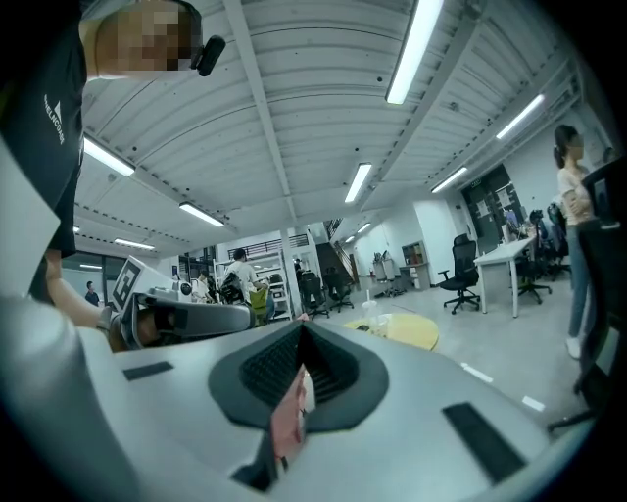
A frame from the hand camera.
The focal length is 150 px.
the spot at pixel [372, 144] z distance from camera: 1.96m
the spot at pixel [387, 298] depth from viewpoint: 3.55m
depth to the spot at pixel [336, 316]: 3.17m
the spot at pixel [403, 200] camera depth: 3.77m
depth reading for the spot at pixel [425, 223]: 3.32m
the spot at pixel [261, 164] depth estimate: 2.01m
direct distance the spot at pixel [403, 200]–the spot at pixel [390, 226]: 1.07m
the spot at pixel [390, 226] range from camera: 4.60m
